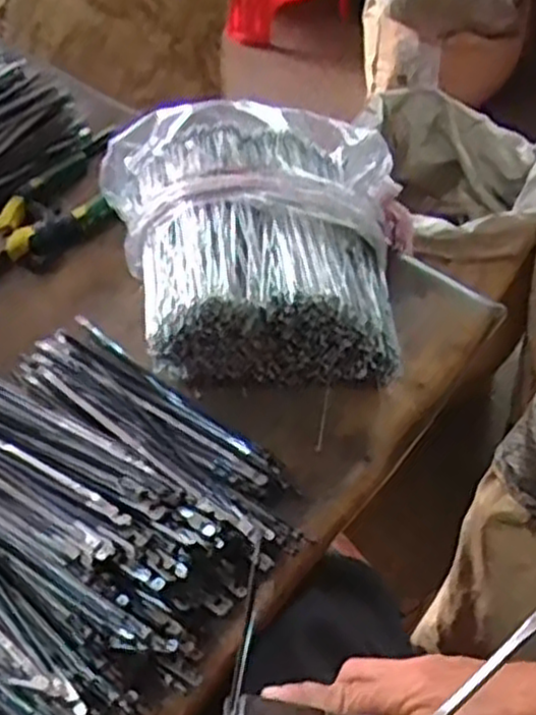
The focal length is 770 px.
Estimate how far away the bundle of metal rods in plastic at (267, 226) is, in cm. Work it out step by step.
Endpoints: (99, 191), (399, 191)
Physical size ≈ 21.8 cm
Apparent size = 399 − 99 = 300 px
Depth = focal length × physical size ÷ apparent size = 770 × 21.8 ÷ 300 = 56.0 cm
